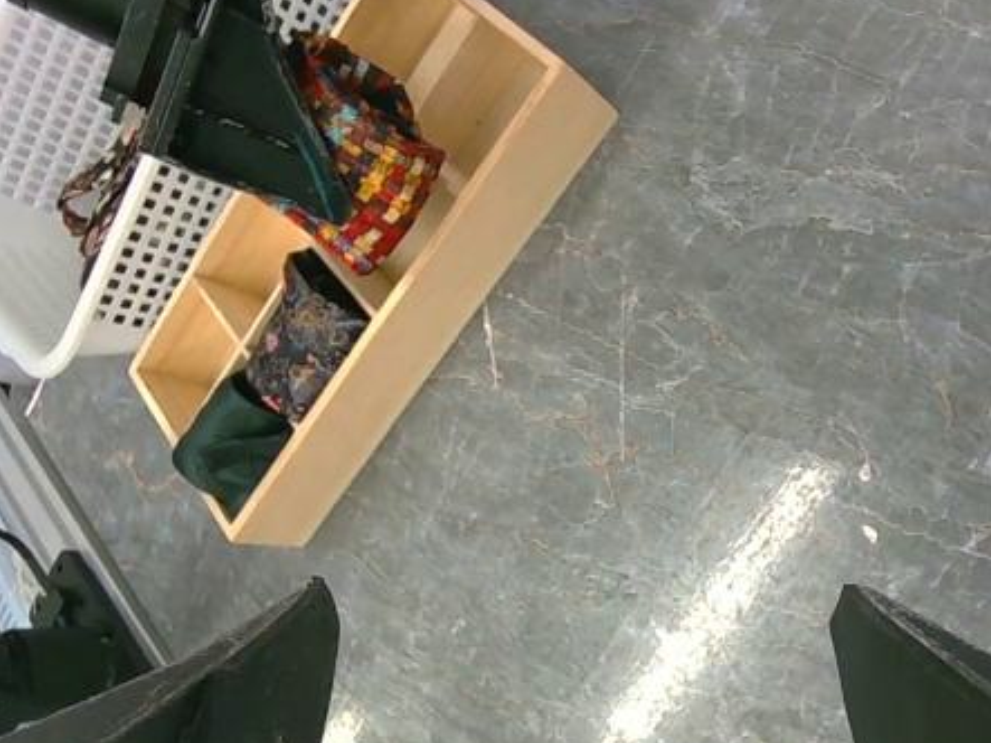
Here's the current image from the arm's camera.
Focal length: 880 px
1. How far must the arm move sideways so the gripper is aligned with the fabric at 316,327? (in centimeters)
Left 14.2 cm.
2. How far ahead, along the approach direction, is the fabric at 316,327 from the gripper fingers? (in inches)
Roughly 10.9 in.
